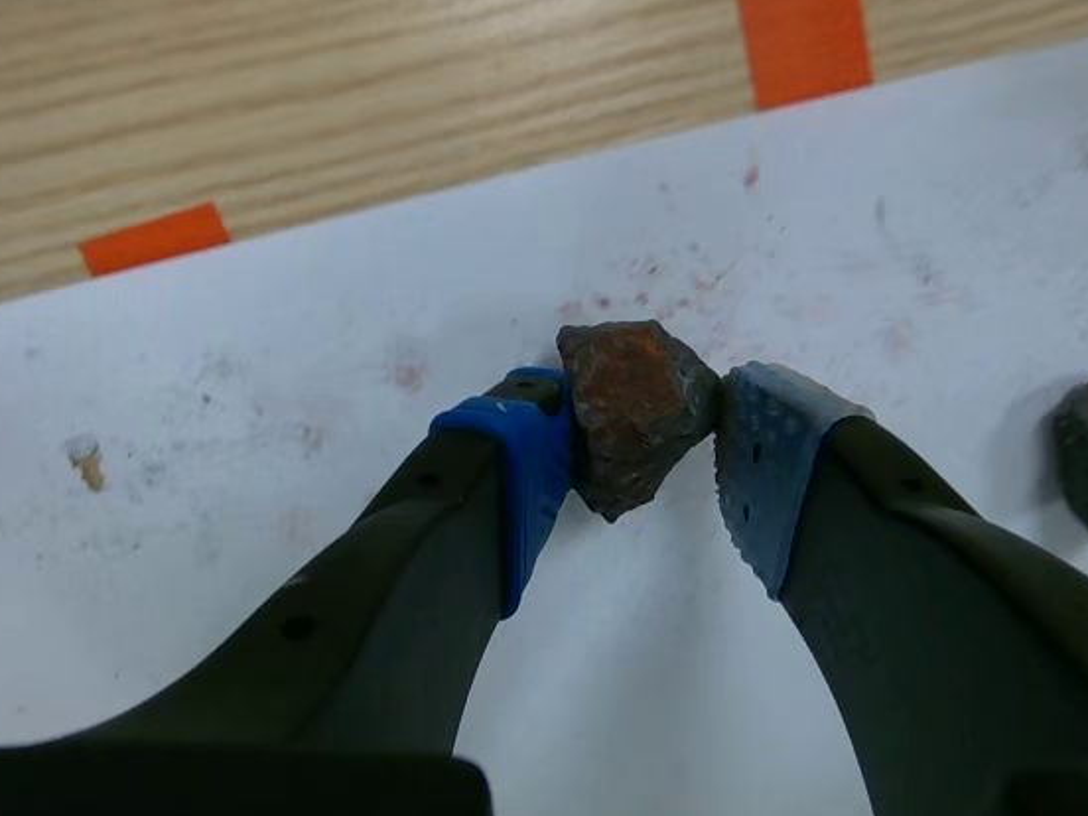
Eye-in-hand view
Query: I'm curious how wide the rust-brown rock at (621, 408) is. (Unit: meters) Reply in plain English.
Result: The span of the rust-brown rock at (621, 408) from edge to edge is 0.025 m.
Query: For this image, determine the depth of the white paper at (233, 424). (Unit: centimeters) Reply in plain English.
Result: From where the picture was taken, the white paper at (233, 424) is about 11.7 cm away.
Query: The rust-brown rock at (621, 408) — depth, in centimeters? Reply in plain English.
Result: From where the picture was taken, the rust-brown rock at (621, 408) is about 12.4 cm away.
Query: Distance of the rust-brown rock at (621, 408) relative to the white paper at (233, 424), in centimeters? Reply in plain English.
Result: The Euclidean distance from the white paper at (233, 424) to the rust-brown rock at (621, 408) measures 6.0 cm.
